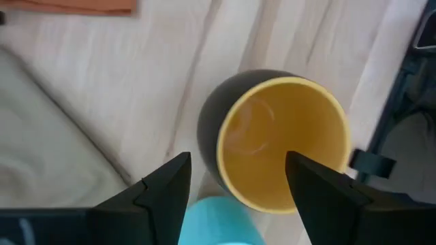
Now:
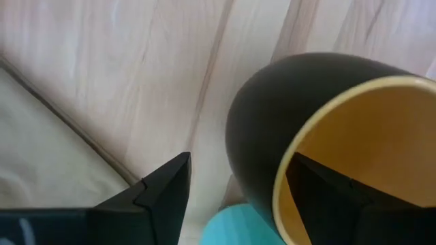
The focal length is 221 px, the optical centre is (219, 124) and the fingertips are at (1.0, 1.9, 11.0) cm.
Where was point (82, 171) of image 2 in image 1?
[83, 163]
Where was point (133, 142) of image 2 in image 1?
[126, 142]
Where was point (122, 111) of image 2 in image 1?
[118, 117]
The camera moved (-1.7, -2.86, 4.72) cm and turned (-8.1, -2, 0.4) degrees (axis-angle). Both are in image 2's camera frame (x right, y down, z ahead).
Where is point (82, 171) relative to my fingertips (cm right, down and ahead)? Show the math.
Match in image 1: (83, 163)
Lens distortion: small
Without the rotation = (83, 163) rotated by (8.1, 2, -0.4) degrees = (95, 132)
Shift in y = 132 - 171 = -39 px
Pixels from centre = 132 - 124 = 8 px
Depth = (focal length * move down - pixels from centre * move ahead) / shift = (221 * (-2.86) - 8 * 4.72) / (-39) = (-632.06 - 37.76) / (-39) = -669.82 / (-39) = 17.2 cm
Right of the camera = (x - centre x) * depth / focal length = (82 - 219) * 17.2 / 221 = -10.7 cm
Down from the camera = (y - centre y) * depth / focal length = (171 - 124) * 17.2 / 221 = 3.7 cm
From the fingertips = (right, down, depth) - fingertips = (-10.7, 3.7, 17.2) - (1.0, 1.9, 11.0) = (-11.7, 1.8, 6.2) cm
Would the fingertips close on that exact spot? no
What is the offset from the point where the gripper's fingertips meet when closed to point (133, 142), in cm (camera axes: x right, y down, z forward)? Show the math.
Match in image 1: (126, 142)
Lens distortion: small
Without the rotation = (126, 142) rotated by (8.1, 2, -0.4) degrees = (135, 111)
Shift in y = 111 - 142 = -31 px
Pixels from centre = 111 - 124 = -13 px
Depth = (focal length * move down - pixels from centre * move ahead) / shift = (221 * (-2.86) - (-13) * 4.72) / (-31) = (-632.06 - (-61.36)) / (-31) = -570.7 / (-31) = 18.4 cm
Right of the camera = (x - centre x) * depth / focal length = (133 - 219) * 18.4 / 221 = -7.2 cm
Down from the camera = (y - centre y) * depth / focal length = (142 - 124) * 18.4 / 221 = 1.5 cm
From the fingertips = (right, down, depth) - fingertips = (-7.2, 1.5, 18.4) - (1.0, 1.9, 11.0) = (-8.2, -0.4, 7.4) cm
Would the fingertips close on that exact spot? no
